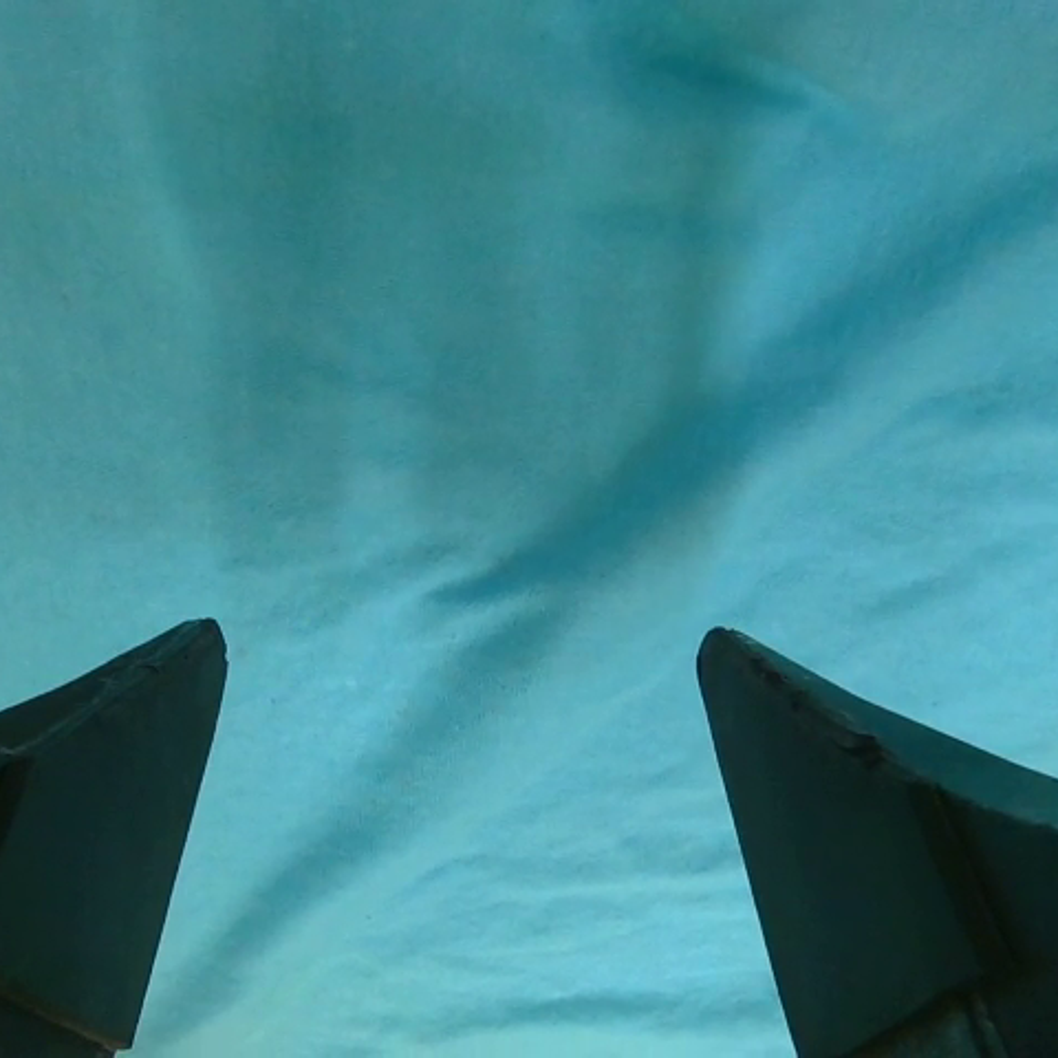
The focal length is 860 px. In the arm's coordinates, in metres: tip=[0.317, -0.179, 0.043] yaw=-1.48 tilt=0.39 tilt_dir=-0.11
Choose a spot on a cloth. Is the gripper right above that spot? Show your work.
Cloth: at (477, 351)
Spot straight below the gripper: (451, 557)
Offset right in the image ≈ 0.004 m
Offset up in the image ≈ 0.043 m
Image right, in the arm's axes = (cos(yaw), sin(yaw)) = (cos(-1.48), sin(-1.48)) = (0.091, -0.996)
Image up, in the arm's axes = (-sin(yaw), cos(yaw)) = (0.996, 0.091)
Move = offset right × image right + offset up × image up = 0.004 × (0.091, -0.996) + 0.043 × (0.996, 0.091) = (0.043, 0.000) m
New position = tip + move = (0.317, -0.179) + (0.043, 0.000) = (0.360, -0.179) m
Distance to move = √(0.043² + 0.000²) = 0.043 m
Lined up (within 0.02 m)? 0.043 ≥ 0.02, so no
